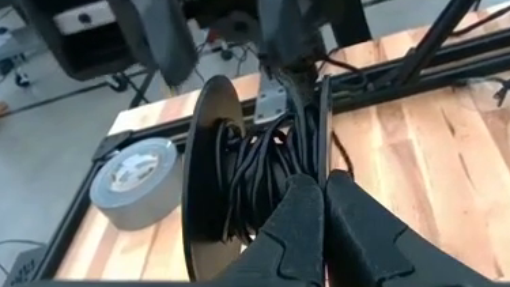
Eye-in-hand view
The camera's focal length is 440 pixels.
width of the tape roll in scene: 125mm
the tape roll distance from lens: 594mm
